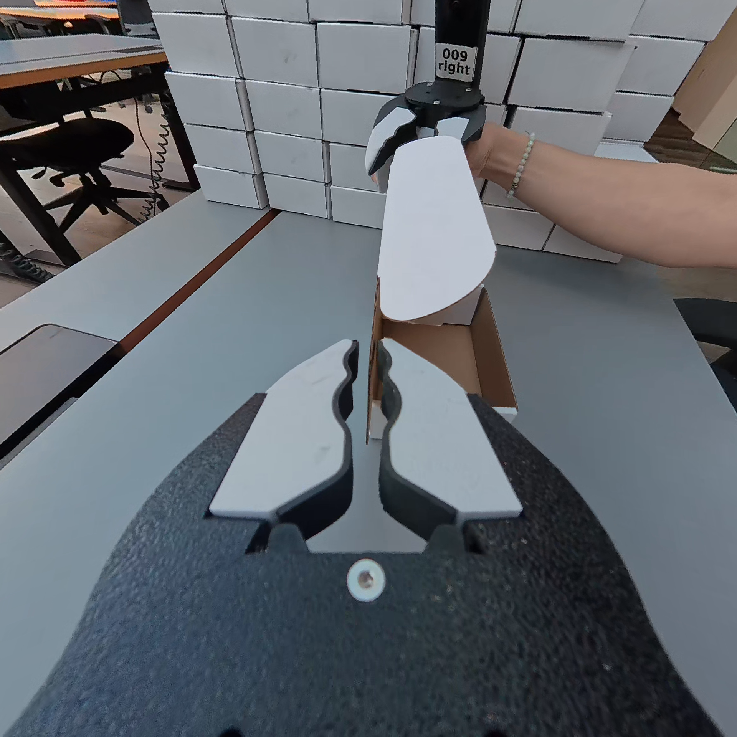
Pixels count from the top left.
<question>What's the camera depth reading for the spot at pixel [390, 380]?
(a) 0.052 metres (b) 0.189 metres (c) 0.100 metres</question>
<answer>c</answer>
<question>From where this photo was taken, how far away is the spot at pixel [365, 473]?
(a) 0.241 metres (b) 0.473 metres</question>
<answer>a</answer>
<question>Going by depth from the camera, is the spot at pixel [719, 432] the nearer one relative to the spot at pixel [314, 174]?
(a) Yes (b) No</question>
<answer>a</answer>
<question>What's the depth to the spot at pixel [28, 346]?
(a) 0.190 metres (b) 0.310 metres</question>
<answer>b</answer>
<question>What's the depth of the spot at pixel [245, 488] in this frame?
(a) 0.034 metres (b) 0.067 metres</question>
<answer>b</answer>
